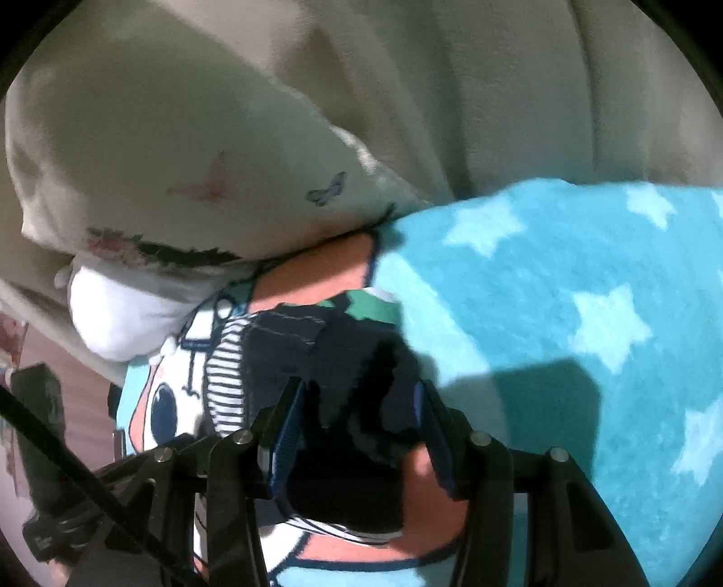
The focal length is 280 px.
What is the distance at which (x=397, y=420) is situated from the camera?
12.2 centimetres

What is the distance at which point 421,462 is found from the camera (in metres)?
0.14

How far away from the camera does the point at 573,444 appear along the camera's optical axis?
97 mm

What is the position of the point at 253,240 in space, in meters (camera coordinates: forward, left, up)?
(0.198, 0.080, 0.054)

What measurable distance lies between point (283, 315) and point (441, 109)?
0.16 m

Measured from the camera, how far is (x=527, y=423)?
116 millimetres

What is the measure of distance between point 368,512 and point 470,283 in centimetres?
14.2

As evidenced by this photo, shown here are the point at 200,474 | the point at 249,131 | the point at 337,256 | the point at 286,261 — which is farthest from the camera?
the point at 286,261

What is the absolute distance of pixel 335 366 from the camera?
0.12 m

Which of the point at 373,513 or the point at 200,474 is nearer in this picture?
the point at 200,474

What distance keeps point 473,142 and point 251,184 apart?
150mm

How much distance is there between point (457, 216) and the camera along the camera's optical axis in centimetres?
18.4

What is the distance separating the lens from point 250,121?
0.339 feet

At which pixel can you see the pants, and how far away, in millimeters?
[280,334], 142 millimeters

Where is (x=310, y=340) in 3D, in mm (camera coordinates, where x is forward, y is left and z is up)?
(131, 23, -14)

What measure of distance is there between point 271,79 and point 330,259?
152mm

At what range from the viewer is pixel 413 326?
17.0 centimetres

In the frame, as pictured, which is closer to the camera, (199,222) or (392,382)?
(392,382)
